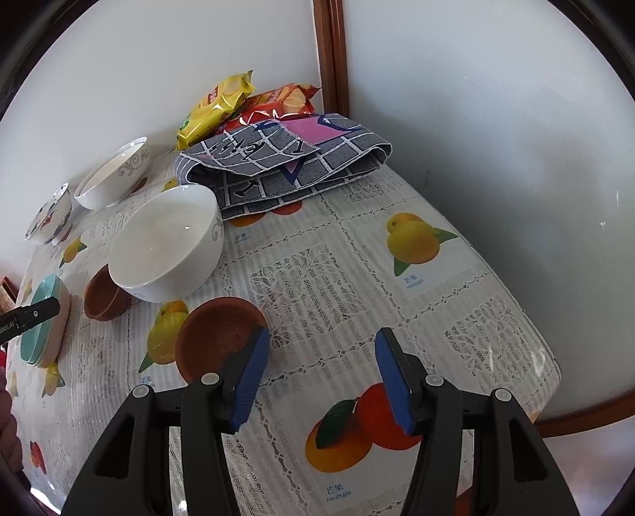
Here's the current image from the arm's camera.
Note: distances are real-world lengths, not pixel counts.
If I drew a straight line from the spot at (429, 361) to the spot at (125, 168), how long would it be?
Somewhere around 0.499 m.
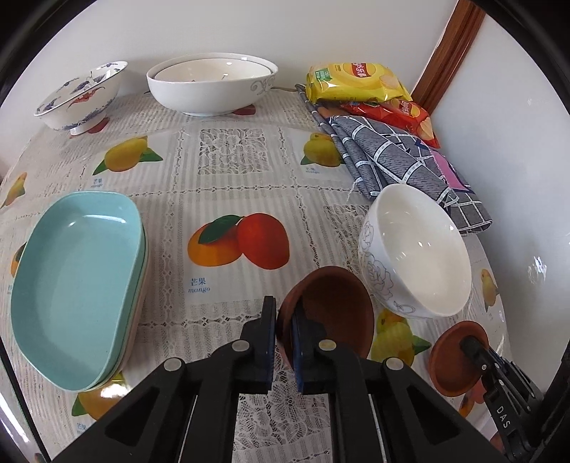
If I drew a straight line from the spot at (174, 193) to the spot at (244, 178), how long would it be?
Somewhere around 0.072 m.
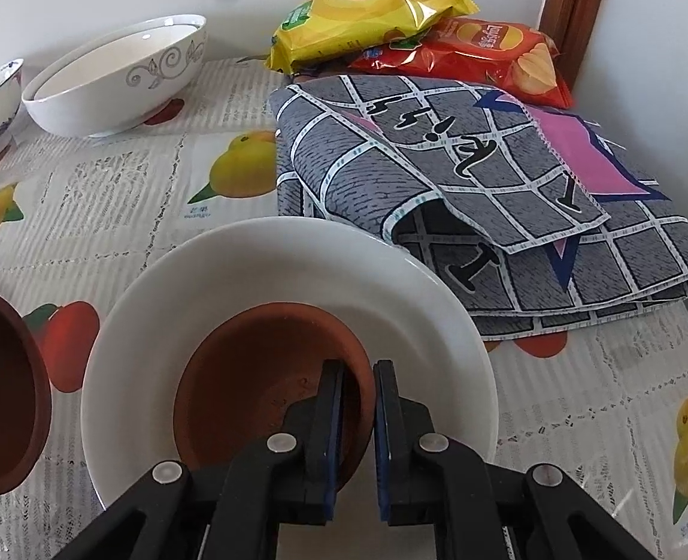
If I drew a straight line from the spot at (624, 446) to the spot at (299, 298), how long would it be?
Somewhere around 0.175 m.
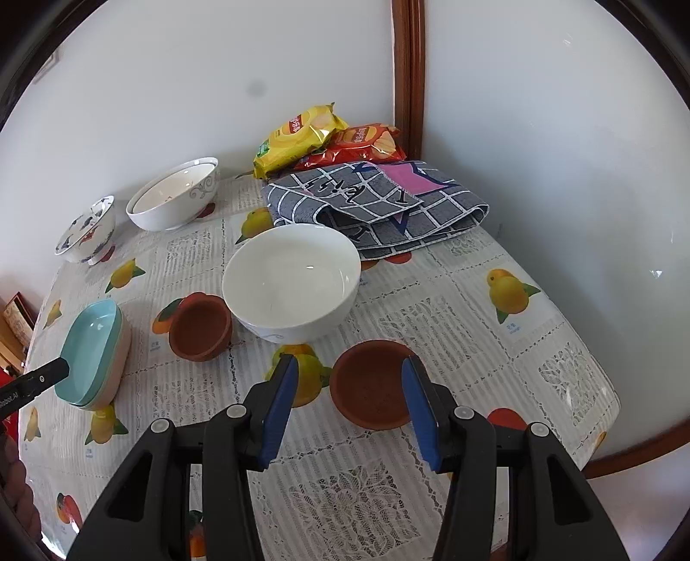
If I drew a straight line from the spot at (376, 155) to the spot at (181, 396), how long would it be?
Somewhere around 0.436 m.
